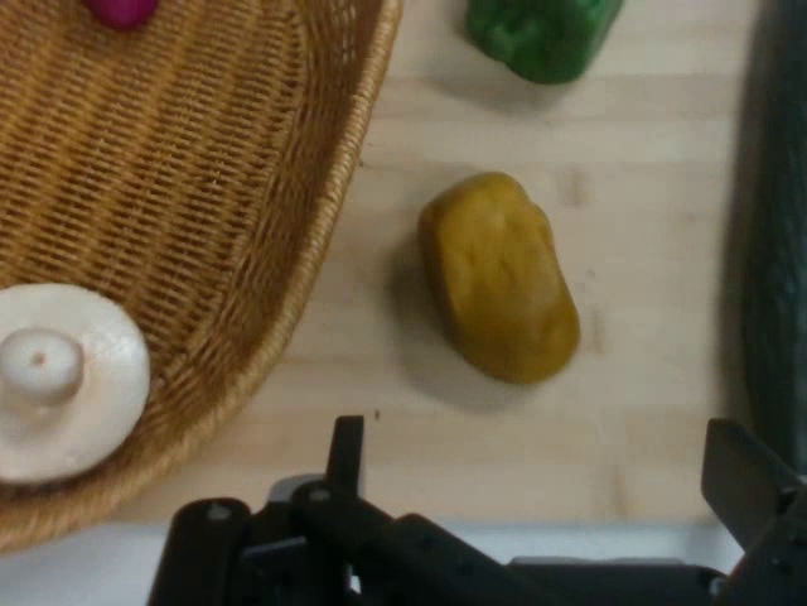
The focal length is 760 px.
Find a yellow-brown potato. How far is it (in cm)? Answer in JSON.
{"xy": [501, 279], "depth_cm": 30.5}
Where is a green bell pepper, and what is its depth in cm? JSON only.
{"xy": [542, 30], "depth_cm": 35.3}
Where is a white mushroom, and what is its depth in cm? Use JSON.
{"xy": [57, 380], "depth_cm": 25.5}
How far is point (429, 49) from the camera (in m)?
0.39
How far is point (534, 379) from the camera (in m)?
0.32
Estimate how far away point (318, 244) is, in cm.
27.6
